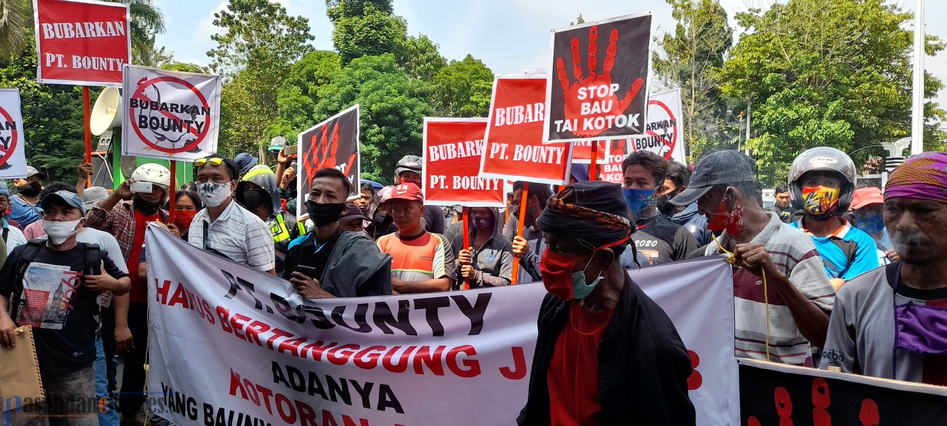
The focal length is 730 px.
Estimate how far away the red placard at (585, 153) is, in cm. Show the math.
Edges: (572, 151), (610, 152)
Real size ≈ 40.2 cm
Apparent size = √((610 - 572)² + (152 - 151)²) = 38 px
Depth = focal length × real size / apparent size = 730 × 40.2 / 38 = 772.3 cm
